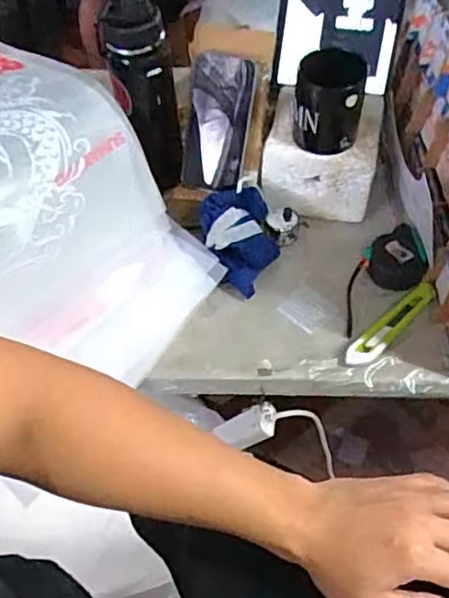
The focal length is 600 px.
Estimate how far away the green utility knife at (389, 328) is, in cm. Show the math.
Opposite edges: (347, 365), (433, 286)
Actual size across the line of sight ≈ 14.3 cm
Size in pixels = √((433 − 347)² + (365 − 286)²) = 117 px
Distance = focal length × actual size / size in pixels = 600 × 14.3 / 117 = 73.3 cm
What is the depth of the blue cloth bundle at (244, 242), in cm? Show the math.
Opposite edges: (216, 191), (249, 298)
Actual size across the line of sight ≈ 14.7 cm
Size in pixels = √((249 − 216)² + (298 − 191)²) = 112 px
Distance = focal length × actual size / size in pixels = 600 × 14.7 / 112 = 78.8 cm
